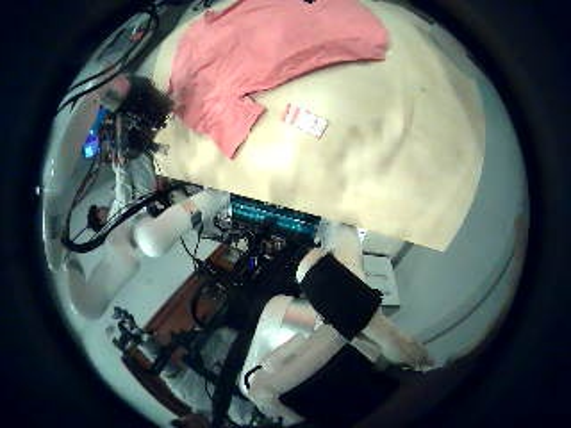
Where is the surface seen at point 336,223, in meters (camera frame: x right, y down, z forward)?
(0.146, 0.035, 0.340)

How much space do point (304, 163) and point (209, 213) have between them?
1.110ft

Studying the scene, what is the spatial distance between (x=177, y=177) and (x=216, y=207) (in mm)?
259

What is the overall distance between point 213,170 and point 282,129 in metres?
0.255

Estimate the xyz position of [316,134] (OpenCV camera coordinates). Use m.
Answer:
(0.071, -0.152, 0.242)

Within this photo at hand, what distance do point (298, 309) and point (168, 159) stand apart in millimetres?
688

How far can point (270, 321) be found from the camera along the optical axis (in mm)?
155

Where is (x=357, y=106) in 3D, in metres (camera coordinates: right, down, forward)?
(0.143, -0.196, 0.188)

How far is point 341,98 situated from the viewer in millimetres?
193

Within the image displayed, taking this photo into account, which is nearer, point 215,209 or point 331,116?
point 331,116

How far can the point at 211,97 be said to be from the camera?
26.2 centimetres

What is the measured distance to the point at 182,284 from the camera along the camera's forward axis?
1157 millimetres

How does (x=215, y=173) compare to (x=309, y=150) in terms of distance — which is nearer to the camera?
(x=309, y=150)

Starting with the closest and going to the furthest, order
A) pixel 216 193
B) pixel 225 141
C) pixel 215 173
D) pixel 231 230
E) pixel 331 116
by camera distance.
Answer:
pixel 331 116
pixel 225 141
pixel 215 173
pixel 216 193
pixel 231 230

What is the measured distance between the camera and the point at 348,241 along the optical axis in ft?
0.896

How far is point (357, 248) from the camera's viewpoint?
10.22 inches

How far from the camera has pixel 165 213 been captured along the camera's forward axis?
0.305 metres

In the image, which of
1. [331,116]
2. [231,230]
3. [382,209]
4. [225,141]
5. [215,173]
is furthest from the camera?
[231,230]

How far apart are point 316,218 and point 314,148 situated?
202 mm

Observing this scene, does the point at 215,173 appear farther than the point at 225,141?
Yes

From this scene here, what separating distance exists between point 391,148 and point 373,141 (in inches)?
1.58

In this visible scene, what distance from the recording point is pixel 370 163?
0.231m

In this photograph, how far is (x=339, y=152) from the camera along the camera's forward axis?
0.245 meters
